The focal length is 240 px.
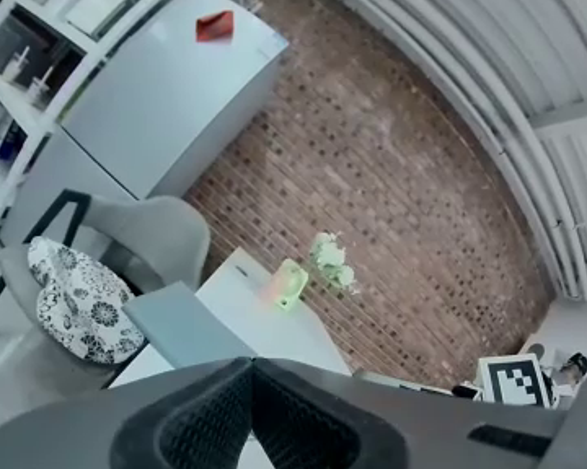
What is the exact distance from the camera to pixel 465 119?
172.3cm

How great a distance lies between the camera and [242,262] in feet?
3.354

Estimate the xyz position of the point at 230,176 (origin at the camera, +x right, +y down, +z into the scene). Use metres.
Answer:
(-0.374, -0.356, 1.441)

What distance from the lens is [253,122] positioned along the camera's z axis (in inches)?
56.63

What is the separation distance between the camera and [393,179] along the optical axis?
5.388 ft

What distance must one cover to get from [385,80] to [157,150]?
63.15 inches

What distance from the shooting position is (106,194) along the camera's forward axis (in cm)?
76.5

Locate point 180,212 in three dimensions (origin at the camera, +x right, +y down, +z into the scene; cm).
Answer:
(-41.3, -8.3, 83.9)

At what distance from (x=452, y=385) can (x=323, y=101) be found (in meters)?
2.606

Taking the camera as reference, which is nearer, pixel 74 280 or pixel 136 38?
pixel 74 280

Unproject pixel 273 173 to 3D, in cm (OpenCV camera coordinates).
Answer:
(-11.9, -37.6, 148.9)

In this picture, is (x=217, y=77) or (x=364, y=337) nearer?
(x=217, y=77)

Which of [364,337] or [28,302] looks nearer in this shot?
[28,302]

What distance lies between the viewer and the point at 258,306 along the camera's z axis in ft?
2.226

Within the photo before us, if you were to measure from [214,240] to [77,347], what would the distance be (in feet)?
3.654

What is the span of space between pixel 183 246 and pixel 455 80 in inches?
79.75

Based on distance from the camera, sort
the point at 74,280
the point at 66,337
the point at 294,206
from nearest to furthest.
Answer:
the point at 66,337 < the point at 74,280 < the point at 294,206

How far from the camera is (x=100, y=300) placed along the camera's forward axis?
55.9 centimetres

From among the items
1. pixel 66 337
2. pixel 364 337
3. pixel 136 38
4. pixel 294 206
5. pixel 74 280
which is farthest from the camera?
pixel 364 337

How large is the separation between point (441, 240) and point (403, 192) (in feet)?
1.563

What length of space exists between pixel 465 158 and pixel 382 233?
3.119 ft

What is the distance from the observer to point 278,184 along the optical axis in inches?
59.09

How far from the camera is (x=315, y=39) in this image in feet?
4.794
